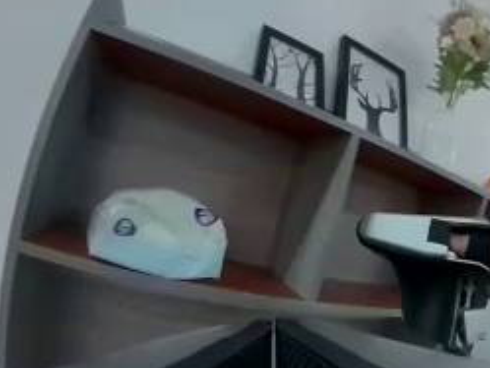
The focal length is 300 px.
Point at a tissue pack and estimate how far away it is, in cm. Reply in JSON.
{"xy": [156, 235], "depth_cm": 27.8}
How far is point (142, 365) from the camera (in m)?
0.07
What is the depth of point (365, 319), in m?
0.52
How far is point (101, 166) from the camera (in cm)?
35.9
